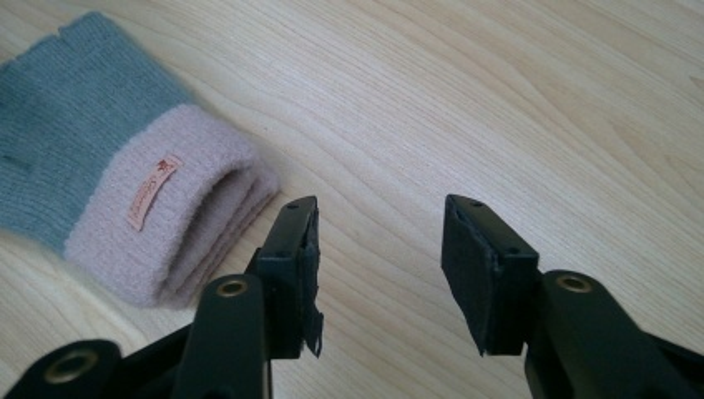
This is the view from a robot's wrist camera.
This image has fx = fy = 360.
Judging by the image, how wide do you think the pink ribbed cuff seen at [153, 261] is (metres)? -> I'd put it at 0.077 metres.
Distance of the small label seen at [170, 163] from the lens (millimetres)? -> About 144 millimetres.
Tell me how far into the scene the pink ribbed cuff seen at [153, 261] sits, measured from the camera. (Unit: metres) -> Looks like 0.134 metres.
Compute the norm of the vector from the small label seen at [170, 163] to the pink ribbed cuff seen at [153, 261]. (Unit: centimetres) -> Estimated: 3.9 centimetres.
